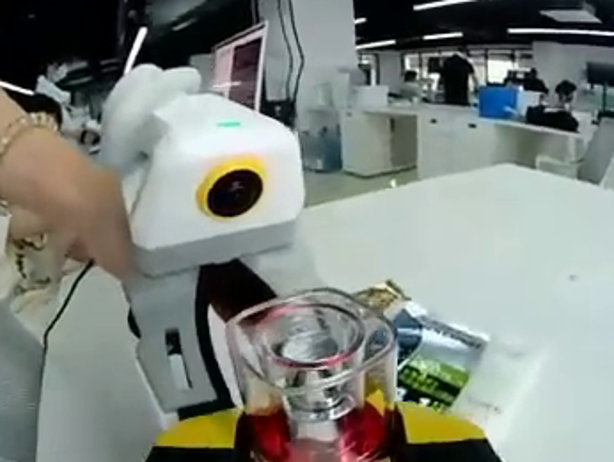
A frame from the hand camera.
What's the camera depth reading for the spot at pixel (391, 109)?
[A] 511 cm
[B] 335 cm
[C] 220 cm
[B] 335 cm
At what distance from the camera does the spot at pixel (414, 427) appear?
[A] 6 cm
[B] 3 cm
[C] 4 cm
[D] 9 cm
[D] 9 cm
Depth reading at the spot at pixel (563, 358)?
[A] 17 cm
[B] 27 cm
[B] 27 cm
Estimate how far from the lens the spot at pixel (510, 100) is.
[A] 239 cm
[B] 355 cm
[A] 239 cm
